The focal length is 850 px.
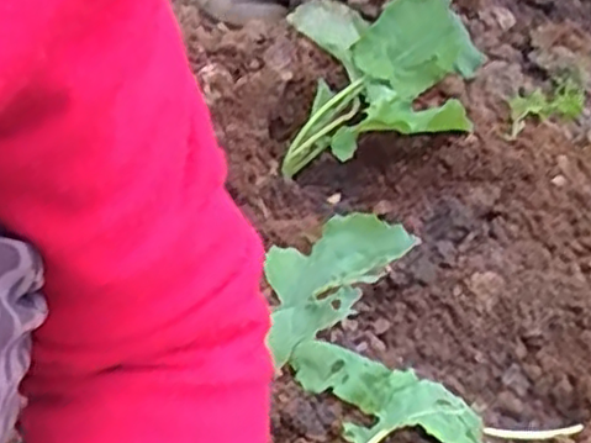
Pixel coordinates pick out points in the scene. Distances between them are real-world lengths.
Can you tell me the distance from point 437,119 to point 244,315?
0.491 meters

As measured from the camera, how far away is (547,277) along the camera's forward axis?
622mm

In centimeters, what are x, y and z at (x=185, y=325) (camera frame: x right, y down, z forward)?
(-3.7, 3.5, 28.4)

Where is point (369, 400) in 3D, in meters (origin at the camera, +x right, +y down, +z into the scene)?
(0.047, 0.113, 0.537)

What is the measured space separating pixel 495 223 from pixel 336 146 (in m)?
0.175

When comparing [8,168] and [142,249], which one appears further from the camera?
[142,249]

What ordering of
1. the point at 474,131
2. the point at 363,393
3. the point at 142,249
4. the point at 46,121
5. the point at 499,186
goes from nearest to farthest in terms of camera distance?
1. the point at 46,121
2. the point at 142,249
3. the point at 363,393
4. the point at 499,186
5. the point at 474,131

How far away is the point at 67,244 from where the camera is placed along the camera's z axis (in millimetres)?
218

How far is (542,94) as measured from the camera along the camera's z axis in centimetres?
81.2

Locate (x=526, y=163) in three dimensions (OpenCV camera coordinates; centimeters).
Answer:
(18.9, -4.8, 69.9)

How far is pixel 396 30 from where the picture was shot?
77.4 centimetres

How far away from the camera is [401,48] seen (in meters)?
0.773

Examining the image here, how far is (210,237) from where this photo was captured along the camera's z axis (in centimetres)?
29.0

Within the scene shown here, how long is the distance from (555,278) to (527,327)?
0.165 ft

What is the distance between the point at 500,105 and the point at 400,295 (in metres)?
0.252

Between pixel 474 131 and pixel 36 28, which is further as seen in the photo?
pixel 474 131

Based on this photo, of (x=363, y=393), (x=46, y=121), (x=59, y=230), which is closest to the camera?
(x=46, y=121)

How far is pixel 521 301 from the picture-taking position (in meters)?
0.605

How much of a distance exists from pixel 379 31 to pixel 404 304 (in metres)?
0.269

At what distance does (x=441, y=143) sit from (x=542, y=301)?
19.8 cm

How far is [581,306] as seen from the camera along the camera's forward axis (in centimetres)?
60.0

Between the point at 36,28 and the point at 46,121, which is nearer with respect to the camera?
the point at 36,28

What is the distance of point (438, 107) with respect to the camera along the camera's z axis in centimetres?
77.1
